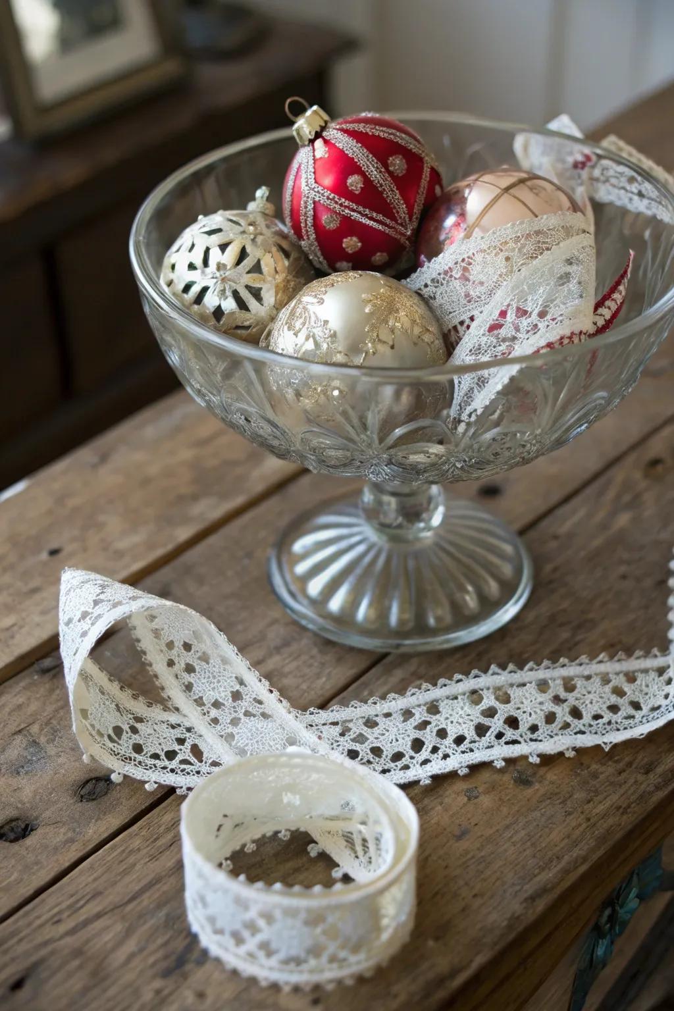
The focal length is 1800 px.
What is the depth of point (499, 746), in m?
0.638
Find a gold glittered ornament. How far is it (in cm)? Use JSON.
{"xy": [358, 324], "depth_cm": 61.4}
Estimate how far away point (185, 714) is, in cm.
65.1
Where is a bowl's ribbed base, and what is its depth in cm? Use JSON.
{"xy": [400, 577], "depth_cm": 71.1}
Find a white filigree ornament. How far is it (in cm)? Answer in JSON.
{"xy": [235, 269], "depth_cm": 64.7}
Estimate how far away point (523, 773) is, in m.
0.631
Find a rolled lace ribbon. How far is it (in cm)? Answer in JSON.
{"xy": [298, 911], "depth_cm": 54.8}
